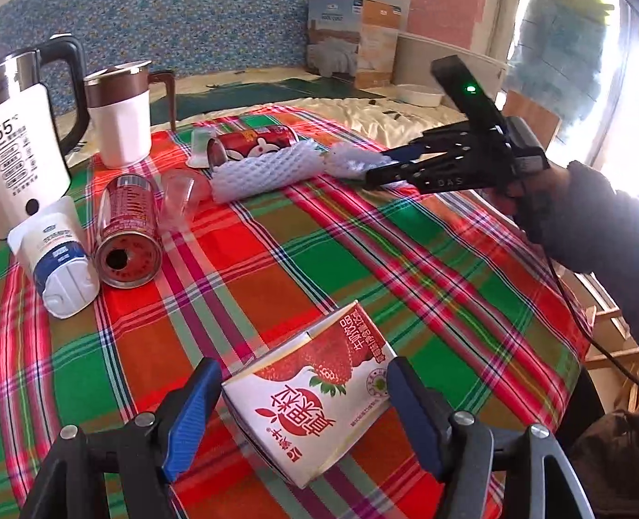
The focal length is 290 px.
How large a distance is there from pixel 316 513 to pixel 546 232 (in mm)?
316

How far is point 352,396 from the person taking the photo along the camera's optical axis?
0.326 ft

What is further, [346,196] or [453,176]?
[346,196]

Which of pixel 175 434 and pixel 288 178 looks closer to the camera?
pixel 175 434

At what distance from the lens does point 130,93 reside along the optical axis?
0.240 m

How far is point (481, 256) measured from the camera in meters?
0.242

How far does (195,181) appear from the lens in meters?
0.213

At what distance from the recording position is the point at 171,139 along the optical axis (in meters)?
0.355

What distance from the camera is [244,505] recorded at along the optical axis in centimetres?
8.9

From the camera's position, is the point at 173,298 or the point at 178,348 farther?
the point at 173,298

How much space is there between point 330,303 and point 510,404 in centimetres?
14.1

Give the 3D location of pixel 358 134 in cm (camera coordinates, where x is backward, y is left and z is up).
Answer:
(-42.7, -6.4, 20.2)

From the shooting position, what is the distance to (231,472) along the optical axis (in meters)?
0.100

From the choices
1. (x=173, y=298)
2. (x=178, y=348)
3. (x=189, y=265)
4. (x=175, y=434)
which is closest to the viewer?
(x=175, y=434)

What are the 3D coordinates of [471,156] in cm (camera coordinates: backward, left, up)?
(-20.2, -12.5, 8.8)

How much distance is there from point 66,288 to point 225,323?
11.1cm

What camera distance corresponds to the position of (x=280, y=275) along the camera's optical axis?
0.193 m

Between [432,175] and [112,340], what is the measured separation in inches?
10.32

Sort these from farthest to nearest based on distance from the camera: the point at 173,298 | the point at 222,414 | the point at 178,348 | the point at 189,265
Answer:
the point at 189,265 > the point at 173,298 > the point at 178,348 > the point at 222,414

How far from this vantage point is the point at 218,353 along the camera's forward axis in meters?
0.145

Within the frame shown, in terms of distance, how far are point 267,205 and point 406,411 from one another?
8.24 inches

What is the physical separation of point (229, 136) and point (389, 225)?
0.172 metres

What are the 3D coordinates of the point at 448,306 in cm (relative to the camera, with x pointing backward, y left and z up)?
(-19.2, -9.4, -3.2)
